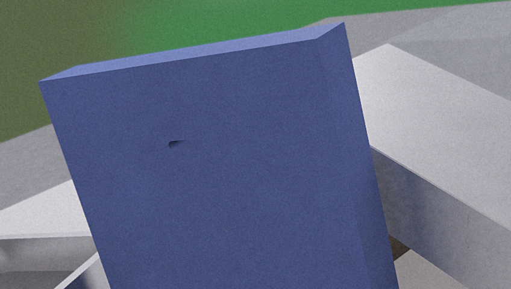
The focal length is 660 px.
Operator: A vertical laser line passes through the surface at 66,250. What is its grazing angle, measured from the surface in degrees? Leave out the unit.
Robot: 0
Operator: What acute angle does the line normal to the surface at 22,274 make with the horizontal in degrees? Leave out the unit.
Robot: 89
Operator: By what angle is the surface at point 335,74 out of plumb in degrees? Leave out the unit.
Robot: 0
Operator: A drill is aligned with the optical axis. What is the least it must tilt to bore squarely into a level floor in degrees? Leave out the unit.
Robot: 73
